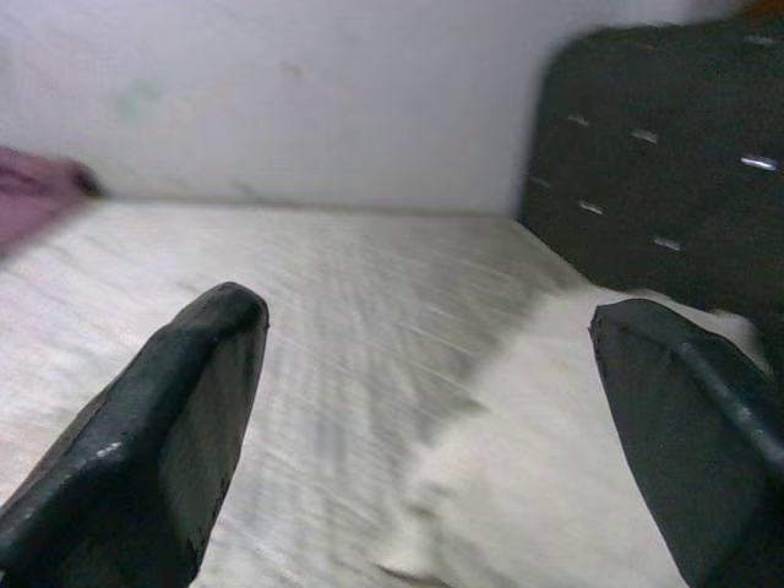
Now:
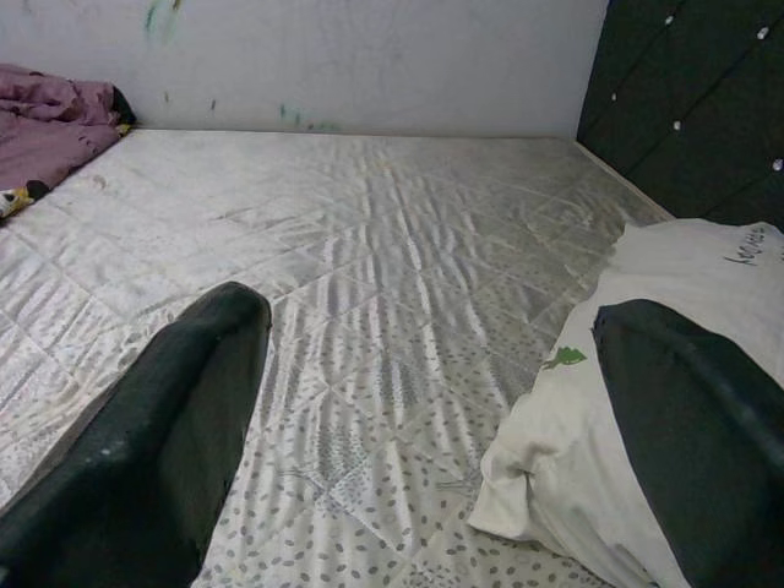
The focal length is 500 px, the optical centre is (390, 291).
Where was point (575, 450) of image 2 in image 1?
[474, 492]
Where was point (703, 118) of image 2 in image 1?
[611, 203]
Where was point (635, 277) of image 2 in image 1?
[538, 340]
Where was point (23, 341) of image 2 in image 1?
out of view
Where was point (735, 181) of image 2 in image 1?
[639, 258]
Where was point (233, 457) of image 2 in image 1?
on the gripper
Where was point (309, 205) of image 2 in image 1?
[261, 275]
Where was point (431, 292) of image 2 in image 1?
[369, 356]
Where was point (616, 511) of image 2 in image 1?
[504, 544]
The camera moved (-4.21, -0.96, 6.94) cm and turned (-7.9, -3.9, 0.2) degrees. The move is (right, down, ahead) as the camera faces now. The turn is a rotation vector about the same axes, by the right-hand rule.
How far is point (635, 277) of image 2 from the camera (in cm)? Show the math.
Same point in image 1: (538, 340)
Lens distortion: small
With the camera's turn undone = (538, 340) rotated by (7.9, 3.9, -0.2) degrees = (575, 271)
Shift in x = 575 − 635 = -60 px
Pixels from centre = 575 − 390 = 185 px
Depth = (focal length × move right − pixels from centre × move ahead) ÷ shift = (500 × (-4.21) − 185 × 6.94) ÷ (-60) = (-2105 − 1283.9) ÷ (-60) = -3388.9 ÷ (-60) = 56.5 cm
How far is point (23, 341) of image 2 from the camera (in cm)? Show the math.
Same point in image 1: out of view, so can't triangulate
Estimated depth ≈ 61.8 cm
